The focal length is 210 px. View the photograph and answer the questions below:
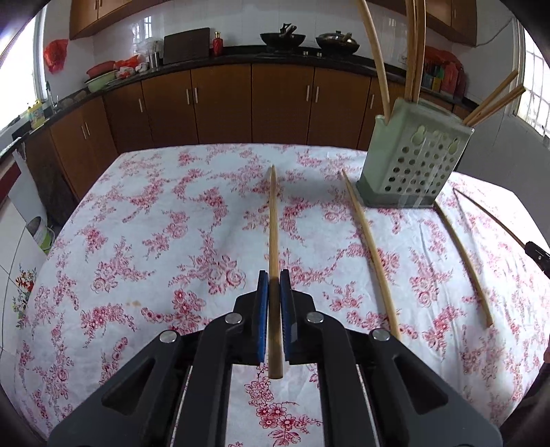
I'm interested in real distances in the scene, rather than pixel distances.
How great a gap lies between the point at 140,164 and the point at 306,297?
35.3cm

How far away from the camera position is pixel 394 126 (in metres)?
0.18

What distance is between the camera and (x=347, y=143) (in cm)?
136.5

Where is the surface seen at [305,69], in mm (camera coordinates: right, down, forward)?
(185, -907, 999)

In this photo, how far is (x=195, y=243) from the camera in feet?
0.66

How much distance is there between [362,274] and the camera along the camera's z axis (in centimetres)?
18.3

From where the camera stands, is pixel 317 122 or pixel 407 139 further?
pixel 317 122

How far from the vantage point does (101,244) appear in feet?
0.61

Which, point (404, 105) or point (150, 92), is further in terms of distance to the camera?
point (150, 92)

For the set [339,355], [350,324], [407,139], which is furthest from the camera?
[407,139]

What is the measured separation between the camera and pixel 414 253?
199 millimetres

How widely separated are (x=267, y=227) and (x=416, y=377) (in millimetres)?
190

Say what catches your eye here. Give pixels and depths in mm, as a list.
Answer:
- holder (408, 165): 204 mm

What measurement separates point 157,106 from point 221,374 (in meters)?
1.55

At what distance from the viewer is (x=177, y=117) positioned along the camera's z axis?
1.19m

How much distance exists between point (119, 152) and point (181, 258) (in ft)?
5.74

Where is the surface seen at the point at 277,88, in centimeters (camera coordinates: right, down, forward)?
(2.2, -81.3, 109.1)

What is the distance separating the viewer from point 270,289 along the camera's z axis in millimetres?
120
